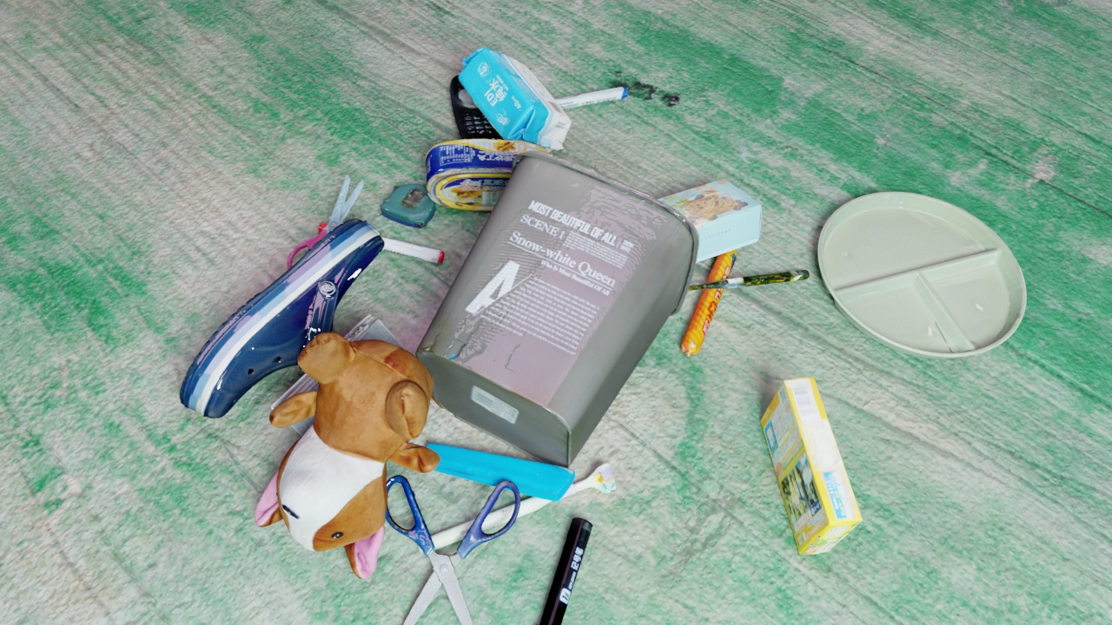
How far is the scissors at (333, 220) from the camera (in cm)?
88.5
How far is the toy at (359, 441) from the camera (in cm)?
65.9
